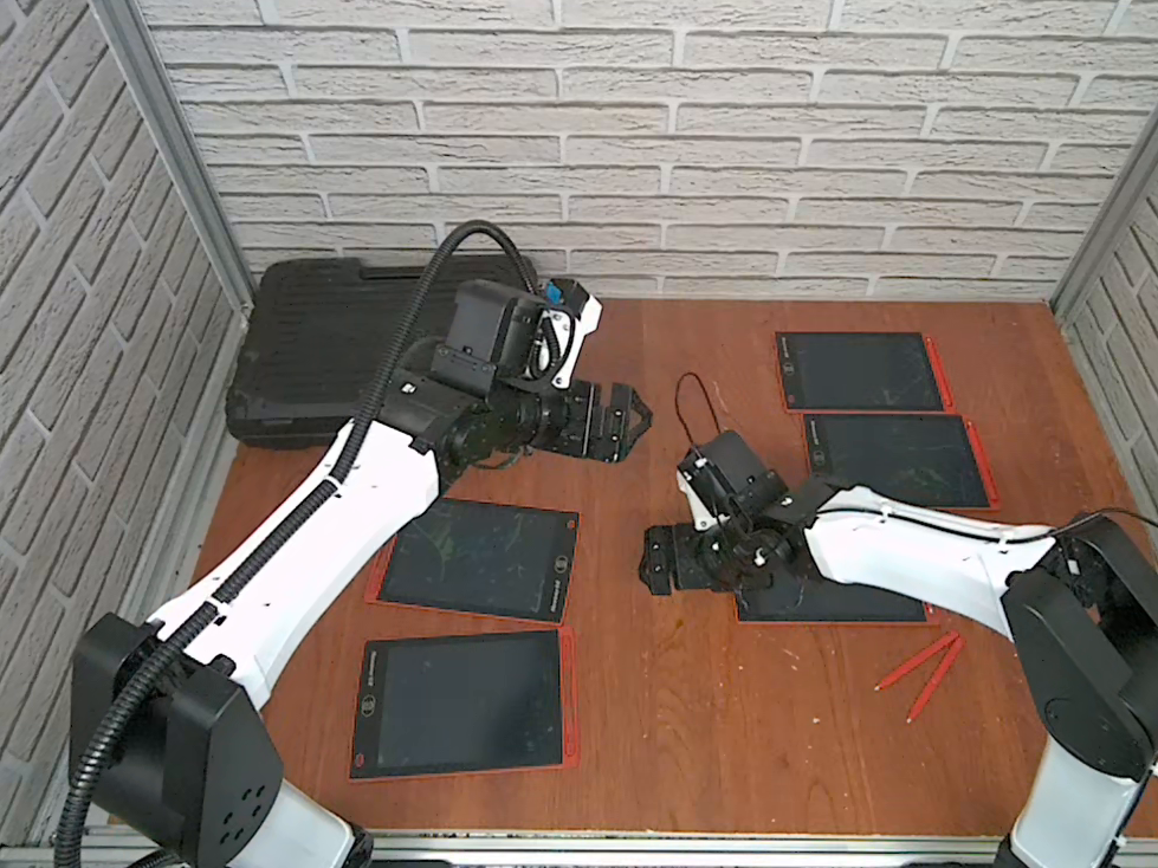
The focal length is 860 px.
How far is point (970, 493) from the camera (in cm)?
103.0
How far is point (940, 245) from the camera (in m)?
1.199
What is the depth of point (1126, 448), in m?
1.132
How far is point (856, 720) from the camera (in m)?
0.867
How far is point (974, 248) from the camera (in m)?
1.204
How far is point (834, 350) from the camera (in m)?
1.180
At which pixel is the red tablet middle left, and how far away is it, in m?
(519, 563), 0.967 m
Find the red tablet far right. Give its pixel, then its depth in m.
(820, 368), 1.158 m
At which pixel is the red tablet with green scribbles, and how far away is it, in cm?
(944, 455), 107.2 cm
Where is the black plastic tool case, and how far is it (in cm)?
(319, 337), 108.7 cm
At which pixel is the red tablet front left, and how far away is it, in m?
(451, 703), 1.358 m
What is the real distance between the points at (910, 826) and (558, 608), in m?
0.401
